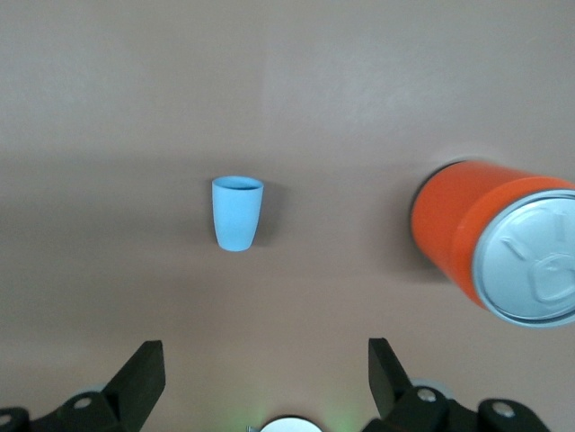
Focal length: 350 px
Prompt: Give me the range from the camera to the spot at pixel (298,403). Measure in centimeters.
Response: 70.1 cm

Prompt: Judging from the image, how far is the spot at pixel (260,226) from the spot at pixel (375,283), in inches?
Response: 9.0 in

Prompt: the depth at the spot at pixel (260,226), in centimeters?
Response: 59.8 cm

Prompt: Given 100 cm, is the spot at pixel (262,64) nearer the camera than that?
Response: yes

